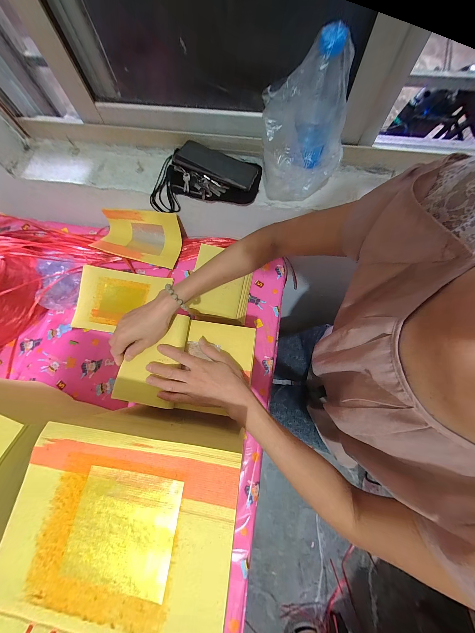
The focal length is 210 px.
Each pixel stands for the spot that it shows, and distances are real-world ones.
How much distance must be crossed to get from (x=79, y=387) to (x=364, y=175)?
0.792m

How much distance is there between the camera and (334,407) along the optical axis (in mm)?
331

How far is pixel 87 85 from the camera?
16.80 inches

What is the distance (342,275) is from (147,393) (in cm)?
64.3

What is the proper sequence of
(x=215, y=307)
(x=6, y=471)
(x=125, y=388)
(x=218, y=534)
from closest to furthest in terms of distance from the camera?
1. (x=218, y=534)
2. (x=6, y=471)
3. (x=125, y=388)
4. (x=215, y=307)

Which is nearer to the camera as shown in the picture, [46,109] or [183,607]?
[183,607]

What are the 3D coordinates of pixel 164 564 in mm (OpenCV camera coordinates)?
(-70, 236, 200)

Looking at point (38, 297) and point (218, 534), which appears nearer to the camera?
point (218, 534)

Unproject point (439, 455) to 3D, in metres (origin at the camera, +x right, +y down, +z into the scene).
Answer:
(0.187, 0.129, 0.195)

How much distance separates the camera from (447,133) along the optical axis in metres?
1.219

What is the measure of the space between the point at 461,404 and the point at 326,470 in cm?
20.9

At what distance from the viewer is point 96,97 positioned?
440mm

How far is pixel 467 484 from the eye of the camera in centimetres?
18.0

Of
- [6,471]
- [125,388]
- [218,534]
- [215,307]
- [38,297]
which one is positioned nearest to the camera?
[218,534]

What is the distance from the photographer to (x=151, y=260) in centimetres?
55.6

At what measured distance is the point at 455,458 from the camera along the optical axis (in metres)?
0.182

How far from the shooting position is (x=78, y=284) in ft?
1.792

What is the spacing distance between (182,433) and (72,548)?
0.470 feet

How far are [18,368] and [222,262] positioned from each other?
57.1 cm

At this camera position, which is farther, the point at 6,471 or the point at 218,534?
the point at 6,471

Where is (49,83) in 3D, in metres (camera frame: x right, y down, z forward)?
(-0.505, -0.626, 0.564)

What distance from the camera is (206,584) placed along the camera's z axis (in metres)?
0.193

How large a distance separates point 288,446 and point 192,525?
0.508 ft
